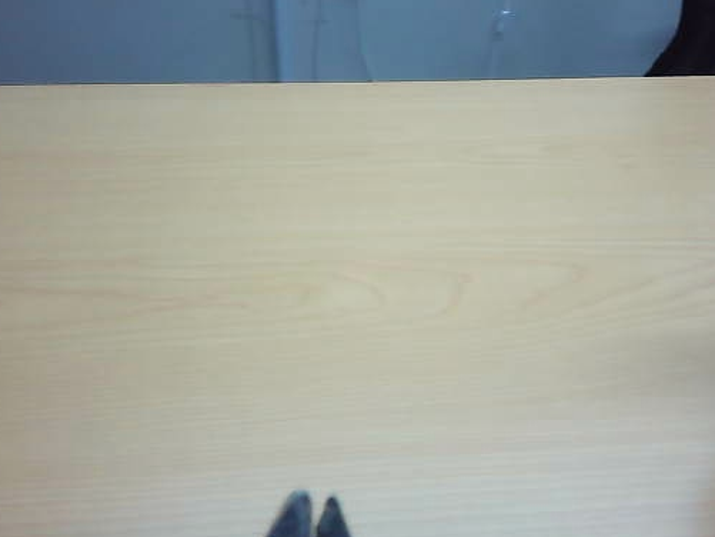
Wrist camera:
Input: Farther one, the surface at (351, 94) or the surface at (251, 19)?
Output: The surface at (251, 19).
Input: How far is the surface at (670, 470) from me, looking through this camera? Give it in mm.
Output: Around 271 millimetres.
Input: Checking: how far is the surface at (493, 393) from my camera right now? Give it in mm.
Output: Around 309 millimetres.
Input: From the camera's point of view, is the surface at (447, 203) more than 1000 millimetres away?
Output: No.
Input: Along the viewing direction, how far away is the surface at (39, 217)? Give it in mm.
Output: Around 454 millimetres.
